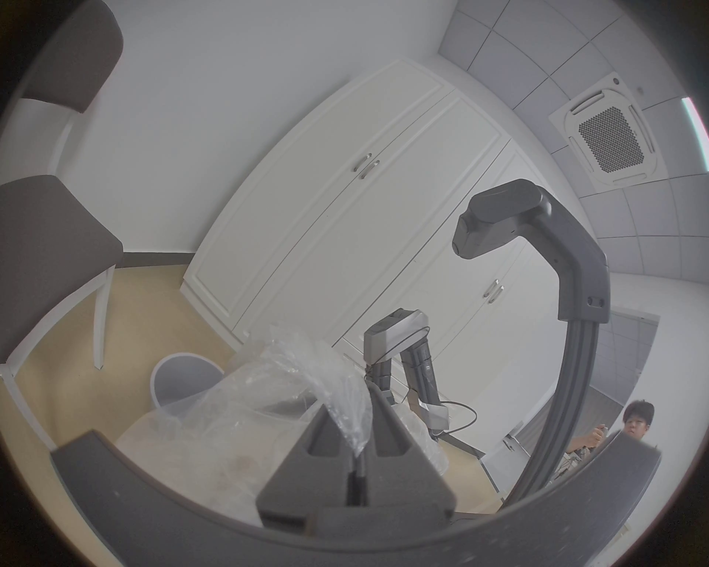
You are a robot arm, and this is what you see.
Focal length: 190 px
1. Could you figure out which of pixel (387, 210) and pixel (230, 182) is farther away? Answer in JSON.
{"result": "pixel (230, 182)"}
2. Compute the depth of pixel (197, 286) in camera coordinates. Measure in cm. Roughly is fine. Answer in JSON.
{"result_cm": 79}
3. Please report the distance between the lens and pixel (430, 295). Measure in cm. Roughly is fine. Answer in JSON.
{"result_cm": 77}
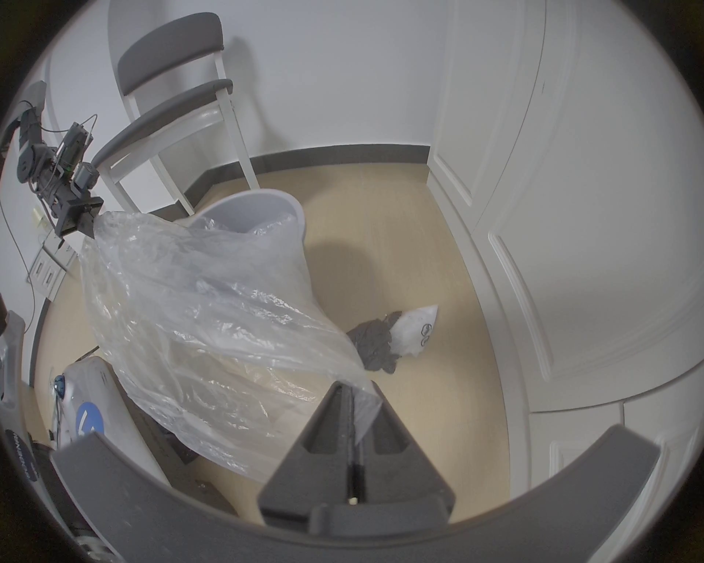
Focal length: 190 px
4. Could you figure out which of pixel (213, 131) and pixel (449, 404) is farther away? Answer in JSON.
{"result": "pixel (213, 131)"}
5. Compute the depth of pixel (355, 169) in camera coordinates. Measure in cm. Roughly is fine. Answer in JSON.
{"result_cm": 77}
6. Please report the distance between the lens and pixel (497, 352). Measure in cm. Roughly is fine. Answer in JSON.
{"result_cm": 33}
